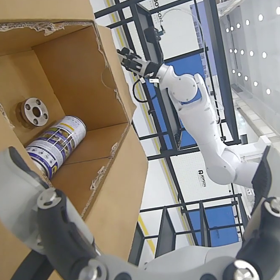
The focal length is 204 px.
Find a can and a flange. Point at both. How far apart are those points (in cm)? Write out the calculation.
Can: at (56, 144), depth ≈ 36.5 cm
Flange: at (34, 110), depth ≈ 38.2 cm
Offset across the image ≈ 8.4 cm
Depth offset = 38.2 − 36.5 = 1.7 cm
Distance = √(offset across the image² + depth offset²) = √(8.4² + 1.7²) = 8.6 cm
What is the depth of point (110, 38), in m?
0.491
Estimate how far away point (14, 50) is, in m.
0.371
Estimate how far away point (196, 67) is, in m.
3.043
